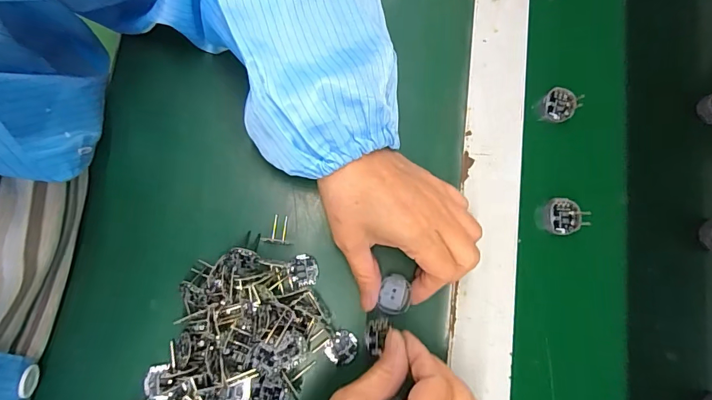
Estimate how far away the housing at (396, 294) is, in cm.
31.4
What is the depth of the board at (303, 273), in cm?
32.2
